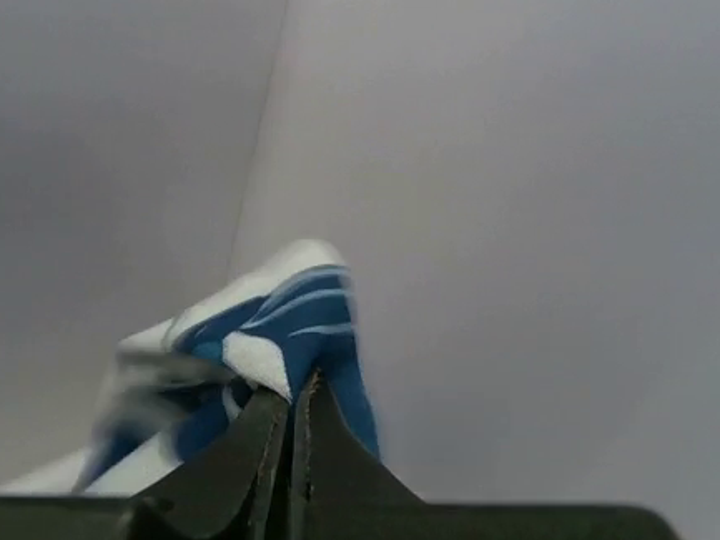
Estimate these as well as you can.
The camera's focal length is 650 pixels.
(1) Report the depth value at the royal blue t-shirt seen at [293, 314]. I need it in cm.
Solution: 14.2 centimetres from the camera.
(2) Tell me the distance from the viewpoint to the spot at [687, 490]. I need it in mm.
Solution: The depth is 246 millimetres.
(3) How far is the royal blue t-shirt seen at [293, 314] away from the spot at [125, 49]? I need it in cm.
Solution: Around 17.9 centimetres, point to point.
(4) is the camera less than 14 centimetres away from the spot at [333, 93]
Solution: Nope
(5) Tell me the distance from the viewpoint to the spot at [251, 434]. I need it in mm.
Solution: Close to 101 millimetres.
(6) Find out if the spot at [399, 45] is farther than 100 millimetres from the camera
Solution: Yep
